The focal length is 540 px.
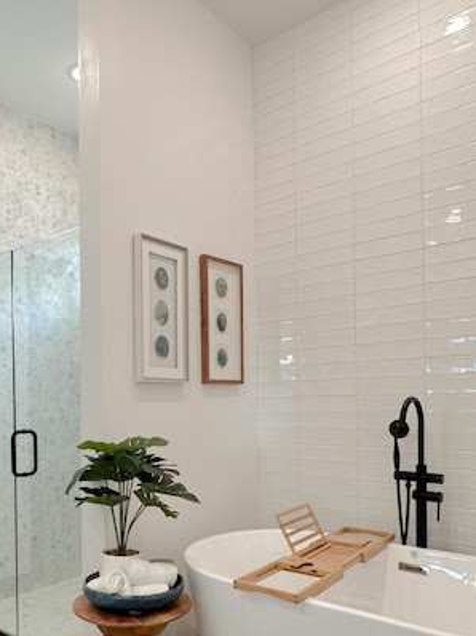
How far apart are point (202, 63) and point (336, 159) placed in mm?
809

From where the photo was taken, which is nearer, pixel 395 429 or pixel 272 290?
pixel 395 429

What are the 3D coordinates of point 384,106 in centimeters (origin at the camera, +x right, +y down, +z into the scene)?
(65, -94, 276)

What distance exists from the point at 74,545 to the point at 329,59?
2.89 m

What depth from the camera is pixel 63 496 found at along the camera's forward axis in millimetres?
2811

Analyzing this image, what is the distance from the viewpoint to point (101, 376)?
205 cm

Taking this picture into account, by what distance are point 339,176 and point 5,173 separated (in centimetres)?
215

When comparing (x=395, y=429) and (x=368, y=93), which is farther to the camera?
(x=368, y=93)

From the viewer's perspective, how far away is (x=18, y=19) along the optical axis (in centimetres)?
292

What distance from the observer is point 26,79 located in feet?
11.2

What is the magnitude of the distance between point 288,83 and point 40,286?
1.71 meters

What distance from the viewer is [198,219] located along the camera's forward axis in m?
2.69

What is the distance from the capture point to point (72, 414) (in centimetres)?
294

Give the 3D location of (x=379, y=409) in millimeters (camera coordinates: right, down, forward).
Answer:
(648, 458, 2554)

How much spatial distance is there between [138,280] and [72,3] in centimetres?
158

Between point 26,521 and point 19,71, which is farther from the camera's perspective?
point 19,71

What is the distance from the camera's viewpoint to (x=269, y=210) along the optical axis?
307 cm

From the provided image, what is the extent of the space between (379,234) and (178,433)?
1.32m

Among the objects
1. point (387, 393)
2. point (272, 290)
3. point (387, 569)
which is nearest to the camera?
point (387, 569)

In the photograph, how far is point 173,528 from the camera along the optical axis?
225cm

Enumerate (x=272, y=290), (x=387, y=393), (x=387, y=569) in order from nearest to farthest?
(x=387, y=569) → (x=387, y=393) → (x=272, y=290)

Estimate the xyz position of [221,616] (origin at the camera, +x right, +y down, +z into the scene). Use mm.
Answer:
(-60, 1034, 1720)

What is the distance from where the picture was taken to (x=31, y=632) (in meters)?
2.46
